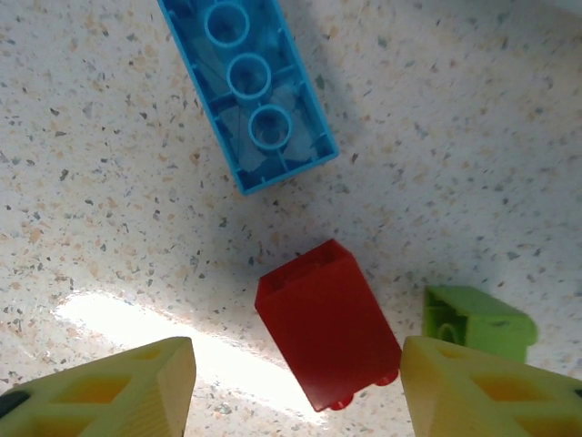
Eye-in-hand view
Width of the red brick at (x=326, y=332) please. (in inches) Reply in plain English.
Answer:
To grasp the red brick at (x=326, y=332), the gripper must open about 1.2 in.
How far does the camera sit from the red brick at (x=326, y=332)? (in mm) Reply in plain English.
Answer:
From the viewpoint of this photo, the red brick at (x=326, y=332) is 101 mm away.
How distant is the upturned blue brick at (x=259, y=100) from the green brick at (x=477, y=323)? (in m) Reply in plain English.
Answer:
In the real scene, the green brick at (x=477, y=323) and the upturned blue brick at (x=259, y=100) are separated by 0.093 m, point to point.
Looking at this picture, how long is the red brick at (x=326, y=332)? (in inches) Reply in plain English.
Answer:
Measured along its longest side, the red brick at (x=326, y=332) is about 1.8 in.
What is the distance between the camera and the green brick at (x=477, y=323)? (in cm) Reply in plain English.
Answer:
The range from the camera to the green brick at (x=477, y=323) is 10.4 cm.
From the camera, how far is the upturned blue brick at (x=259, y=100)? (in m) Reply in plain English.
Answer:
The estimated depth of the upturned blue brick at (x=259, y=100) from the camera is 0.107 m.
